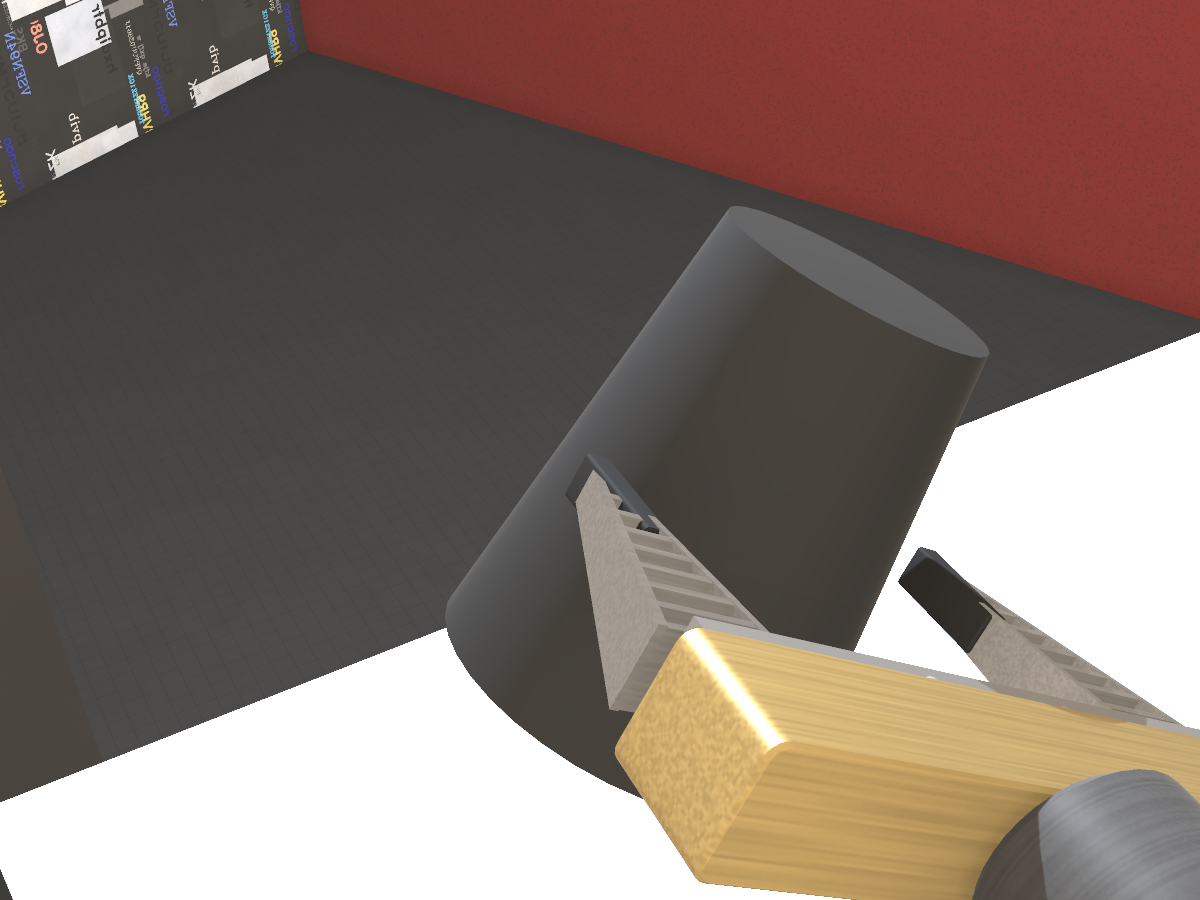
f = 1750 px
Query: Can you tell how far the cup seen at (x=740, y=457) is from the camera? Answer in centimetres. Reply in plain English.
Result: 33cm or so.
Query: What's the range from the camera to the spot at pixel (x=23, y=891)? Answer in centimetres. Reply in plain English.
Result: 66cm or so.
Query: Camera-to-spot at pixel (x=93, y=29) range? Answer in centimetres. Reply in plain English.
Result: The depth is 293cm.
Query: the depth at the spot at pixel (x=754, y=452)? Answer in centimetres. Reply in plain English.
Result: About 33cm from the camera.
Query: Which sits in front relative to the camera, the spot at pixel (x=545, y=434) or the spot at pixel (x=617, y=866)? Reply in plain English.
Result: The nearer one is the spot at pixel (x=617, y=866).
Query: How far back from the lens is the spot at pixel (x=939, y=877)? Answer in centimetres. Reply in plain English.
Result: The depth is 26cm.
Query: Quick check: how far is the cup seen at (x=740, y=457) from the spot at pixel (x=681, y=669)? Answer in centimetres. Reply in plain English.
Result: Looks like 8cm.
